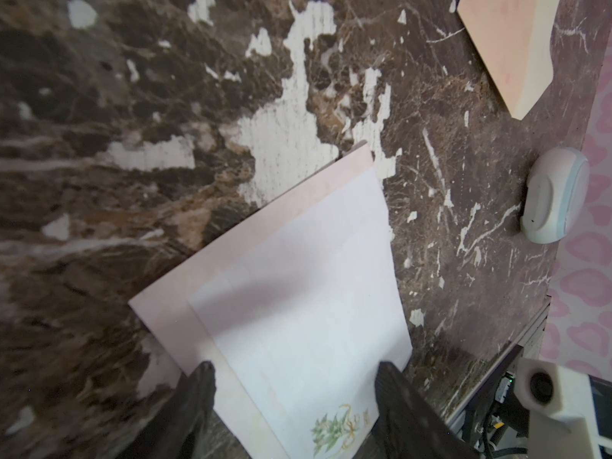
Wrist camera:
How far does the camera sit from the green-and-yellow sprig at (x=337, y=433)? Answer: About 163 mm.
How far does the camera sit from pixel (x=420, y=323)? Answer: About 212 mm.
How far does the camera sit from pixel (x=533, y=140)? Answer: About 302 mm.
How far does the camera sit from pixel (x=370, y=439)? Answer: About 196 mm.
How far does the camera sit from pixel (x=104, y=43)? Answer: About 65 mm.
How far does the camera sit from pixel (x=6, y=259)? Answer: About 61 mm.
